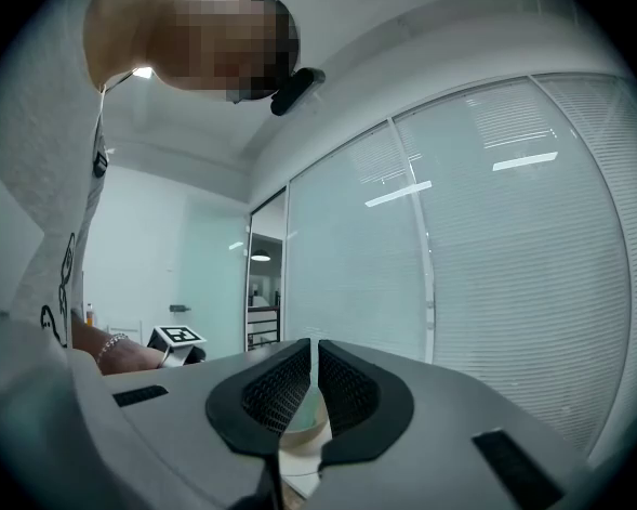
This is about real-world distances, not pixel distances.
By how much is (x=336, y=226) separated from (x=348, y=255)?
0.753ft

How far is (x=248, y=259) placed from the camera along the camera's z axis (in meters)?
2.125

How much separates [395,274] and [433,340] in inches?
14.79

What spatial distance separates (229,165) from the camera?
6.941ft

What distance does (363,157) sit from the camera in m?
1.041

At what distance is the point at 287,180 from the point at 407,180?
3.988ft

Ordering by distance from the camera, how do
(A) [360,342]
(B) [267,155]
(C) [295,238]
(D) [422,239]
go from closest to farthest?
1. (D) [422,239]
2. (A) [360,342]
3. (C) [295,238]
4. (B) [267,155]

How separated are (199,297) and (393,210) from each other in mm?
2069

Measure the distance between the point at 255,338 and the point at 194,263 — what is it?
1.528 metres

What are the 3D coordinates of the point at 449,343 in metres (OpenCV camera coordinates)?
(0.594, 0.398, 0.571)

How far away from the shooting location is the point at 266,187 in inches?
76.42

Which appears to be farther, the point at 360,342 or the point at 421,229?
the point at 360,342

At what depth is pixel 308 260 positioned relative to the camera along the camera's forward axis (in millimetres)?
1268

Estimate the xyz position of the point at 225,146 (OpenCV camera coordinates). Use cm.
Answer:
(-145.9, -172.1, 208.4)

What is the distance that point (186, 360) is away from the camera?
0.518ft

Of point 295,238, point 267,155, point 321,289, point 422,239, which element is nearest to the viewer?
point 422,239

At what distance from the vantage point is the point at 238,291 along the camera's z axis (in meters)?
1.957

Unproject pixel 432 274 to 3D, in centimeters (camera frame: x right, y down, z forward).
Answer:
(54.3, 9.2, 69.1)

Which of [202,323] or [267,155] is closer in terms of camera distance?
[202,323]

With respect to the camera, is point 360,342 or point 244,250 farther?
point 244,250

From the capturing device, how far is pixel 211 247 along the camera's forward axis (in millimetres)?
1787

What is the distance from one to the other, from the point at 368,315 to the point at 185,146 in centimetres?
293.1

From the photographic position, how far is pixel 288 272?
142.2 cm
